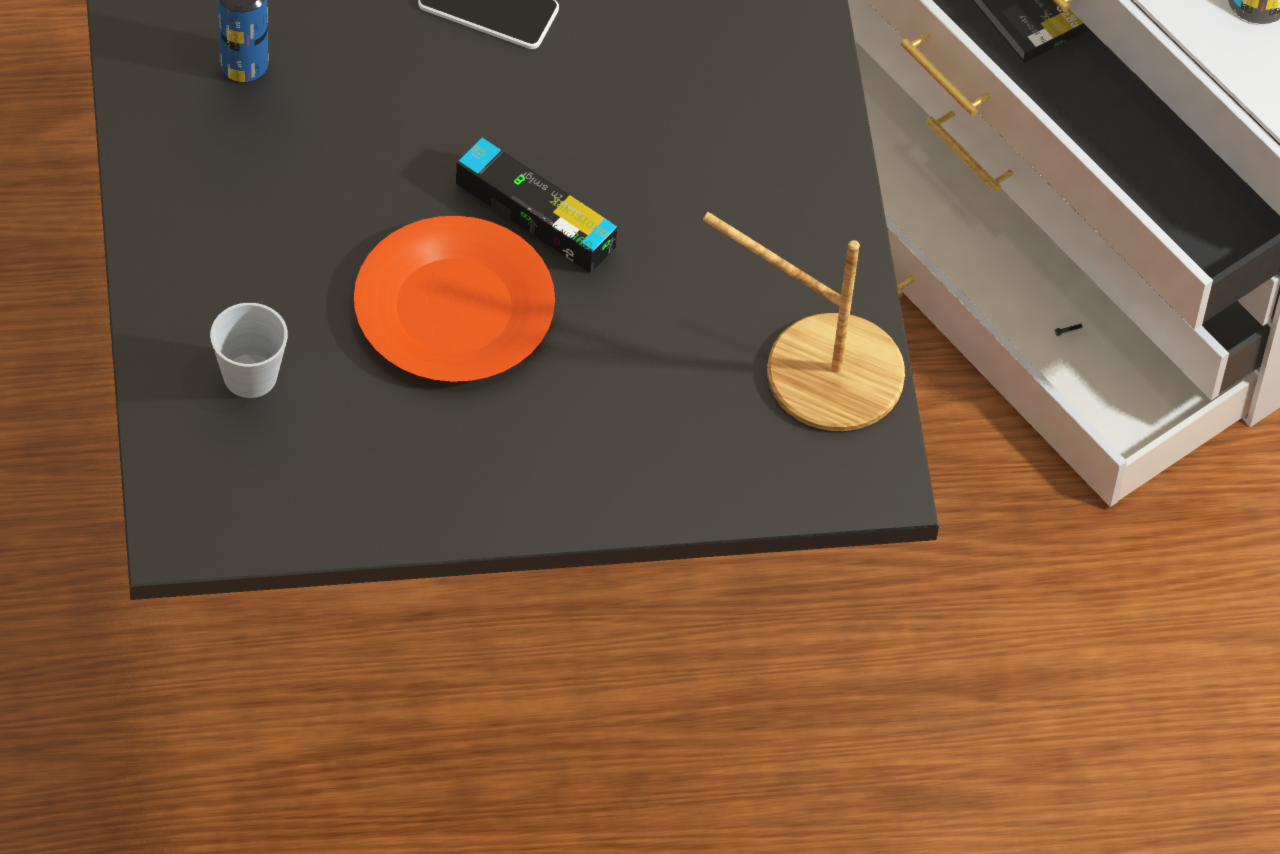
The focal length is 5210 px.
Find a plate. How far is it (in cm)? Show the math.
Position in the image: (454, 298)
Opposite edges: (354, 298), (554, 298)
Size in pixels = 554 − 354 = 200 px
Physical size ≈ 21.2 cm
Depth = focal length × physical size / size in pixels = 5210 × 21.2 / 200 = 552.3 cm
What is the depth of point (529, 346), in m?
5.510
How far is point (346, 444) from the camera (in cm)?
545.3
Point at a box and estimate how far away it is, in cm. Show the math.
Position in the image: (536, 205)
Opposite edges: (463, 156), (609, 253)
Size in pixels = √((609 − 463)² + (253 − 156)²) = 175 px
Physical size ≈ 19.4 cm
Depth = focal length × physical size / size in pixels = 5210 × 19.4 / 175 = 577.6 cm
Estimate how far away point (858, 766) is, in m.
6.168
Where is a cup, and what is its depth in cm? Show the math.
Position in the image: (249, 347)
Opposite edges: (249, 303), (249, 397)
Size in pixels = 397 − 303 = 94 px
Physical size ≈ 9.8 cm
Depth = focal length × physical size / size in pixels = 5210 × 9.8 / 94 = 543.2 cm
